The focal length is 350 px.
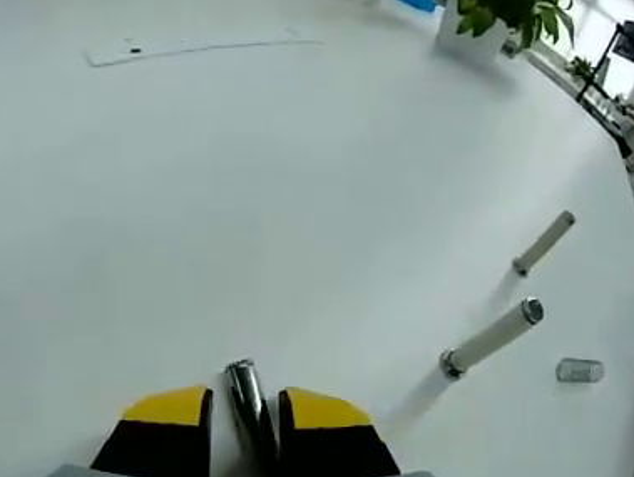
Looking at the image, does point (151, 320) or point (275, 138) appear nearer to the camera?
point (151, 320)

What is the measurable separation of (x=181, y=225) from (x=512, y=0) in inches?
27.61

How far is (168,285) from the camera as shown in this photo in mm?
141

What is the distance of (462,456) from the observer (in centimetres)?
13.3

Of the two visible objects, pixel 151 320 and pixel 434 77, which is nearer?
pixel 151 320

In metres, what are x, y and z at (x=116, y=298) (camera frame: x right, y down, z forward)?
(-0.082, 0.026, 0.128)

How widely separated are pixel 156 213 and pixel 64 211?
4.9 centimetres

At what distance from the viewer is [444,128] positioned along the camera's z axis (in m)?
0.34

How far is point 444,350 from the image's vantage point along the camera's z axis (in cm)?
16.7

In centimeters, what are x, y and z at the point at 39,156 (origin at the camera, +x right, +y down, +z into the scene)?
(-16.2, -4.9, 15.8)

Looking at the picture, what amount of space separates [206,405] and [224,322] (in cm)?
4.9

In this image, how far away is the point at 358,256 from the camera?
188 mm

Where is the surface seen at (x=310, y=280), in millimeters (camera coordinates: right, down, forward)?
(-3, 20, 168)

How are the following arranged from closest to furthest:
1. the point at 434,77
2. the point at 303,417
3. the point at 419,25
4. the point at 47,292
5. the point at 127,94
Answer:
the point at 303,417
the point at 47,292
the point at 127,94
the point at 434,77
the point at 419,25

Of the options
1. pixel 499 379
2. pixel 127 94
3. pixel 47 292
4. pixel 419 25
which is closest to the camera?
pixel 47 292

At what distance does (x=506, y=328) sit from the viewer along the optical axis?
0.13 m

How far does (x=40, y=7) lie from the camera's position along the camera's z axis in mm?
314

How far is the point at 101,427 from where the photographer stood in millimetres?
95

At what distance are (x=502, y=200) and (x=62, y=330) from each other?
0.33 metres

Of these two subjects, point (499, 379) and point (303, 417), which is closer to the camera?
point (303, 417)

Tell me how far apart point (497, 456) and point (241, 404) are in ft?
0.43

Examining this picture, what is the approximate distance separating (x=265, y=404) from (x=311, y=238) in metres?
0.09

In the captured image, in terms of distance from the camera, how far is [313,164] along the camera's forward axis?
0.23 metres
